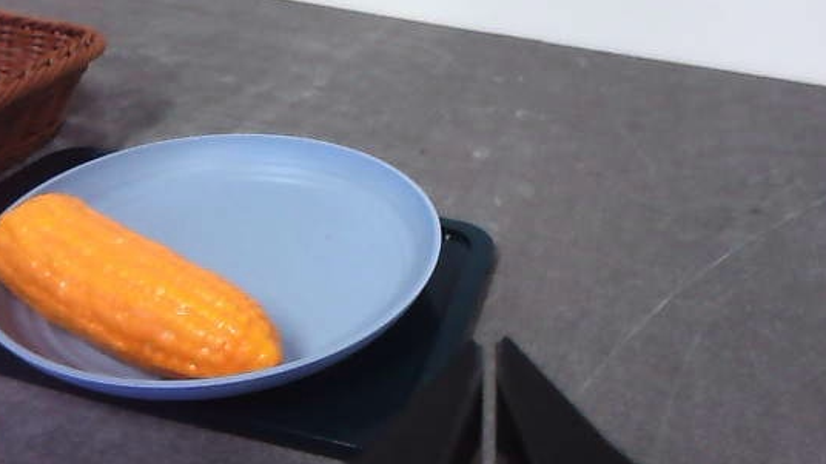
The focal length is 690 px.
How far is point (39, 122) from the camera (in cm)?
41.1
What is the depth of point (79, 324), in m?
0.265
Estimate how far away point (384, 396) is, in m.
0.282
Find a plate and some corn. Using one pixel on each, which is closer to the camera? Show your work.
Plate: at (336, 225), depth: about 37.2 cm
Corn: at (128, 289), depth: about 26.4 cm
Compare the depths: 26.4 < 37.2
Closer to the camera: corn
